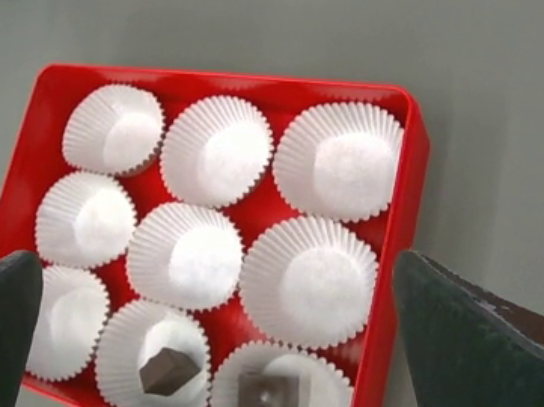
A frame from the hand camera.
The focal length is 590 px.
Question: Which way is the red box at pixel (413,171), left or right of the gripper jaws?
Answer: Right

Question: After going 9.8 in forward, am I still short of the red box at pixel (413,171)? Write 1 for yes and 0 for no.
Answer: 0

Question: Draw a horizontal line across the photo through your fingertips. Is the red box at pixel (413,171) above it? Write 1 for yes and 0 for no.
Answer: 1

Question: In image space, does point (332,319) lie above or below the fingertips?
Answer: Below

